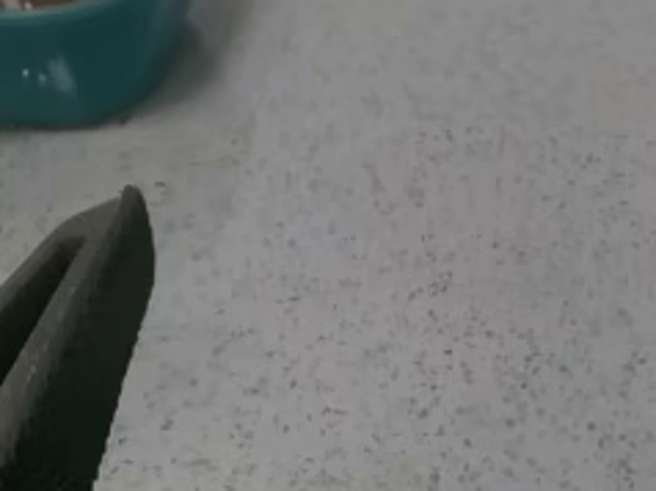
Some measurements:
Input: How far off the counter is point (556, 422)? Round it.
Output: Its height is 0.00 meters.
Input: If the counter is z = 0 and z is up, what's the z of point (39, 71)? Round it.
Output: Its height is 0.04 meters.
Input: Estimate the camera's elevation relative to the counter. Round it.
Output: The camera is at 0.26 meters.
